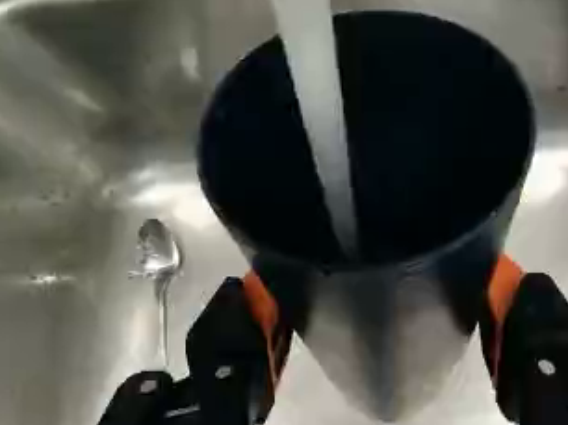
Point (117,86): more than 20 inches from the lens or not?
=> no
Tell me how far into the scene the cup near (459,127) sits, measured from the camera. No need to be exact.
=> 5 inches
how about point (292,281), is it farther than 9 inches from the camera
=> no
